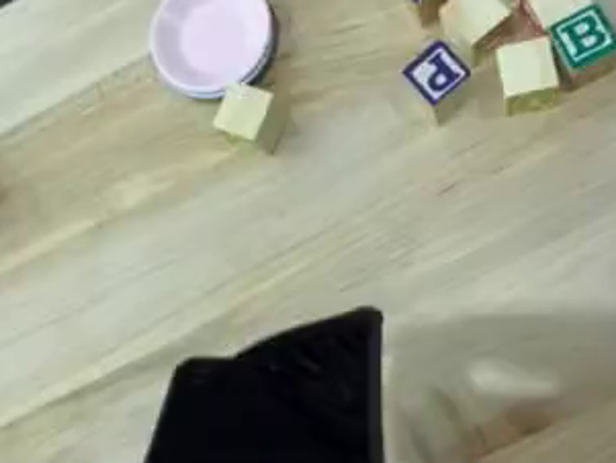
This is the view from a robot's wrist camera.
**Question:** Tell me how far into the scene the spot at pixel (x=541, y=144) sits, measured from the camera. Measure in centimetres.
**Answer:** About 42.6 centimetres.

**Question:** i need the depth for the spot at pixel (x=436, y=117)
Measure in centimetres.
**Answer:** Maybe 43.7 centimetres.

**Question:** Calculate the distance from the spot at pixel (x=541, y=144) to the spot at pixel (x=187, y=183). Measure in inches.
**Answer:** 8.7 inches

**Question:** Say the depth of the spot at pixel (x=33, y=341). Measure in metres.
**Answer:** 0.490 metres, roughly.

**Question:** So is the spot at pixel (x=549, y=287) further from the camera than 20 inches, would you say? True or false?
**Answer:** False

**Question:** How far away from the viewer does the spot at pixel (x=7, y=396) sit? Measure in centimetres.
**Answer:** I'd say 48.6 centimetres.

